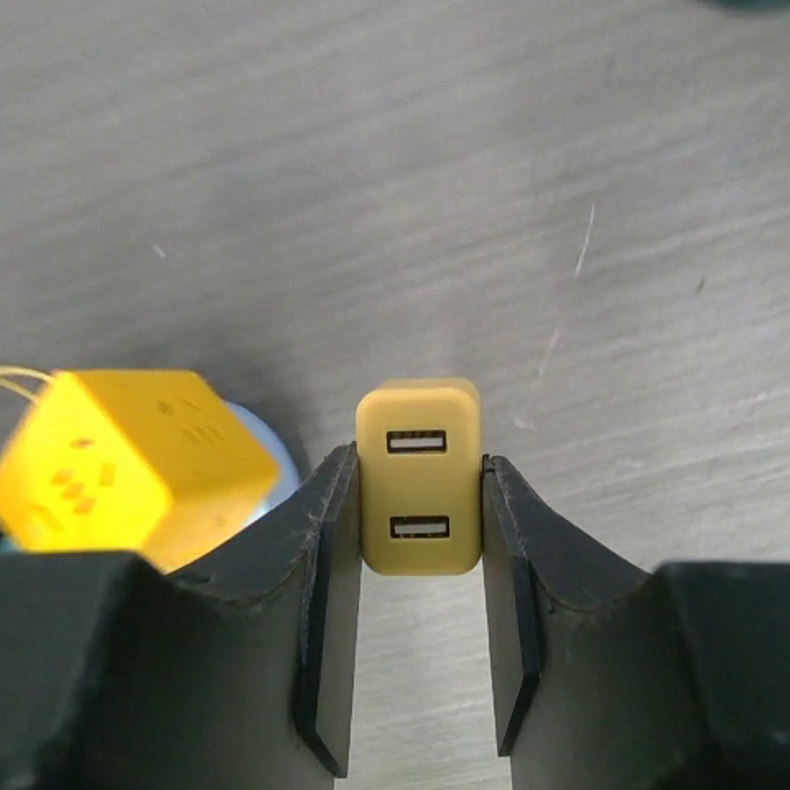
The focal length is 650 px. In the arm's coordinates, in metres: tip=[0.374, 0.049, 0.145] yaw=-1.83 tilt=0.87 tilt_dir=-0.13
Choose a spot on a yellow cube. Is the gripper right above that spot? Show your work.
Yellow cube: pixel (124, 460)
Going straight down, the gripper lands at: (426, 471)
Error right in the picture ≈ -0.094 m
Error up in the picture ≈ -0.003 m
Picture right, in the arm's axes = (cos(yaw), sin(yaw)) = (cos(-1.83), sin(-1.83)) = (-0.256, -0.967)
Picture up, in the arm's axes = (-sin(yaw), cos(yaw)) = (0.967, -0.256)
Move = error right × picture right + error up × picture up = -0.094 × (-0.256, -0.967) + (-0.003) × (0.967, -0.256) = (0.021, 0.092) m
Target = tip + move = (0.374, 0.049) + (0.021, 0.092) = (0.395, 0.141) m
Length of the move = √(0.021² + 0.092²) = 0.094 m
Lined up (within 0.02 m)? 0.094 ≥ 0.02, so no
